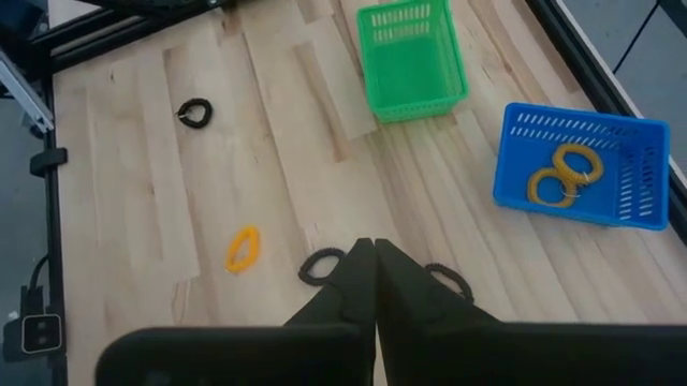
**Question:** Which is nearer to bumping into the bottom border of the picture: the black spring keychain located at [196, 102] or the orange keychain located at [249, 235]?
**Answer:** The orange keychain

**Question:** If the photo were read like a map with north at the top, which of the black spring keychain located at [196, 102] or the orange keychain located at [249, 235] would be further north?
**Answer:** The black spring keychain

